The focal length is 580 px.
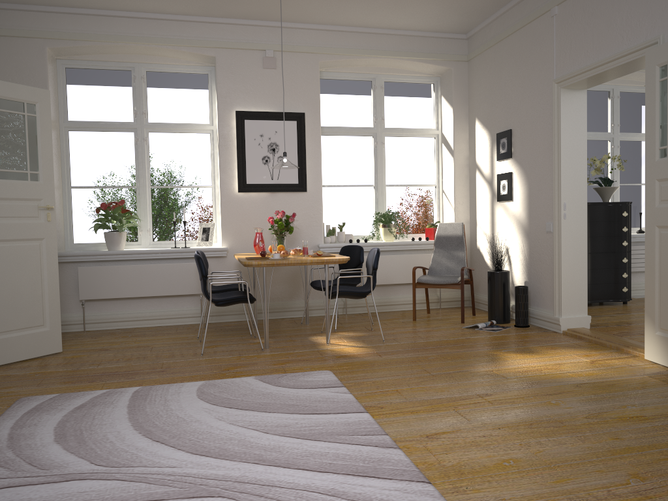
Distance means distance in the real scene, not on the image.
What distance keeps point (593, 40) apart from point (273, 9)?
308 centimetres

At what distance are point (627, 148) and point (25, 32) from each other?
24.1 ft

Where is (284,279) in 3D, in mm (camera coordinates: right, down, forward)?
(-798, 313, 6377)

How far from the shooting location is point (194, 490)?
2235 mm

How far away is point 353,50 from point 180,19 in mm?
1847

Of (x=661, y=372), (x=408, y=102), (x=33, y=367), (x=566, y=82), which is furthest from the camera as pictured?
(x=408, y=102)

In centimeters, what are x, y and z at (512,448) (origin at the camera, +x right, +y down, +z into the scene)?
(70, 89, 261)

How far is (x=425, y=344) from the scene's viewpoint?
4.87m

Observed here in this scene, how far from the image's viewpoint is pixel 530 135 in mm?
5585

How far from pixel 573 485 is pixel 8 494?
7.17 feet

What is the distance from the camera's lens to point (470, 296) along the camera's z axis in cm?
689

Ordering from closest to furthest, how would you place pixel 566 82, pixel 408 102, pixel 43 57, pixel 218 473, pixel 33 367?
pixel 218 473 < pixel 33 367 < pixel 566 82 < pixel 43 57 < pixel 408 102

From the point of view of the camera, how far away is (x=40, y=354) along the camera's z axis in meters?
4.66

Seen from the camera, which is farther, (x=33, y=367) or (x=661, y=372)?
(x=33, y=367)

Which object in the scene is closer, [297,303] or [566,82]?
[566,82]

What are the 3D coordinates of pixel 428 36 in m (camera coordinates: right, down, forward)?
(0.82, -2.47, 6.64)

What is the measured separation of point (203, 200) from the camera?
6511 millimetres

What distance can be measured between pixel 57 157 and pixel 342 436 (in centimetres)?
474

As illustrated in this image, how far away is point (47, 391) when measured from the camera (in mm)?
3689

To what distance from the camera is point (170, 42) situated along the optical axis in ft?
19.5

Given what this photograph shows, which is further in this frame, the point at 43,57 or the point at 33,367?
the point at 43,57

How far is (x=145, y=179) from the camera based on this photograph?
6.30 m

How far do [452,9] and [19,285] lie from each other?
4.76 m
